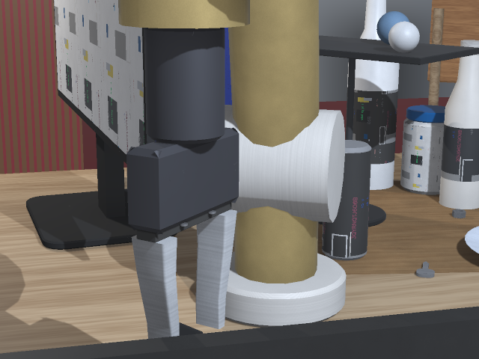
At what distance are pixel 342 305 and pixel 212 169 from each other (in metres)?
0.336

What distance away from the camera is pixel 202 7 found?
522 millimetres

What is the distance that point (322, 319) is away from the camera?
84.8 centimetres

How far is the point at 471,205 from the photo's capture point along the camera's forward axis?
4.025ft

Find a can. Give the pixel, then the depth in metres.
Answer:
[352, 206], 1.001 metres

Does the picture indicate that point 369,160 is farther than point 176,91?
Yes

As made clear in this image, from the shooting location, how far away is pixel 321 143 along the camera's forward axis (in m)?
0.806

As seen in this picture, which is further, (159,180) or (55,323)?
(55,323)

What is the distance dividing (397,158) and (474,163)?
12.87 inches

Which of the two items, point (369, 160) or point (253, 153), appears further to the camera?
point (369, 160)

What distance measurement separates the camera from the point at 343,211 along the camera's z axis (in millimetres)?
1002

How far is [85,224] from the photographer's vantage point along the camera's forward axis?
3.677ft

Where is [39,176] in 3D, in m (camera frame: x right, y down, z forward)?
(-0.319, -0.005, 1.398)

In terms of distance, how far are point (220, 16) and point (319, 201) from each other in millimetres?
319

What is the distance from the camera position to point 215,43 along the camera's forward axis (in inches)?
21.67

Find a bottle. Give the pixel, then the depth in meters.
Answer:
(462, 137), 1.204 meters

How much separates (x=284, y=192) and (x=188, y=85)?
11.37 inches

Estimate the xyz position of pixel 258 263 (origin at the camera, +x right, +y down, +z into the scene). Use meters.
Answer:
(0.019, 0.082, 0.854)

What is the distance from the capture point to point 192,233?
1117 millimetres
